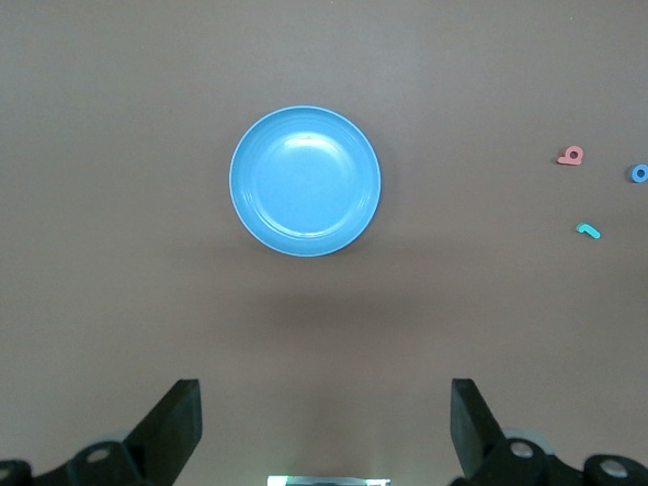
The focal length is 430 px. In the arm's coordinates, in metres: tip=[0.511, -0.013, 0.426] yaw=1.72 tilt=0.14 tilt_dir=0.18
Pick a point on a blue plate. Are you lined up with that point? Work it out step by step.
Blue plate: at (305, 170)
Where the gripper would land: (345, 203)
Offset right in the image ≈ -0.053 m
Offset up in the image ≈ 0.046 m
Image right, in the arm's axes = (cos(yaw), sin(yaw)) = (cos(1.72), sin(1.72)) = (-0.149, 0.989)
Image up, in the arm's axes = (-sin(yaw), cos(yaw)) = (-0.989, -0.149)
Move = offset right * image right + offset up * image up = -0.053 * (-0.149, 0.989) + 0.046 * (-0.989, -0.149) = (-0.038, -0.059) m
New position = tip + move = (0.511, -0.013) + (-0.038, -0.059) = (0.473, -0.072) m
Distance to move = sqrt((-0.038)^2 + (-0.059)^2) = 0.070 m
Lined up (within 0.02 m)? 0.070 >= 0.02, so no
